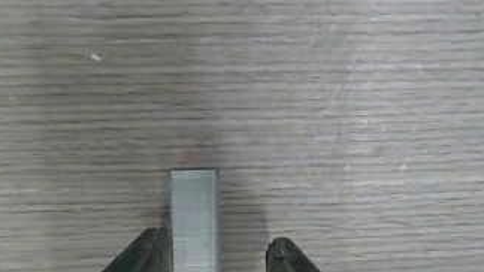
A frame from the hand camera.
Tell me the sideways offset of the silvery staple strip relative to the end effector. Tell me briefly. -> 0.5cm to the left, roughly.
